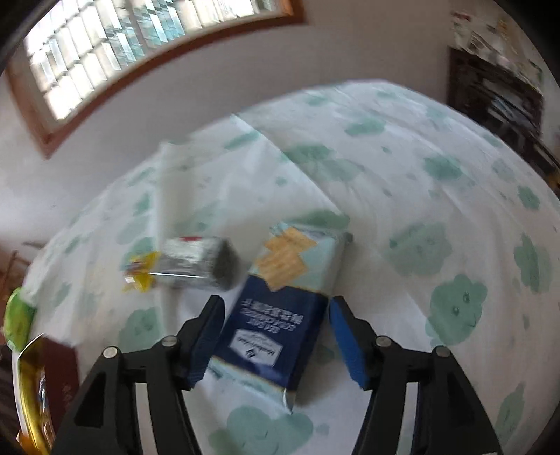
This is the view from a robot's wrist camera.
depth order the blue cracker packet near x=277, y=315 vs the point at x=113, y=235 - farther: the point at x=113, y=235
farther target (the point at x=138, y=392, the point at x=320, y=67): the point at x=320, y=67
estimated depth of the point at x=262, y=67: 0.791 meters
the point at x=382, y=361 distance to camera: 0.063 meters
the blue cracker packet near x=277, y=315–the point at x=382, y=361 distance: 0.068 meters
depth of the point at x=155, y=194: 0.234 meters
the point at x=113, y=235 distance from the point at x=138, y=392: 0.224 meters
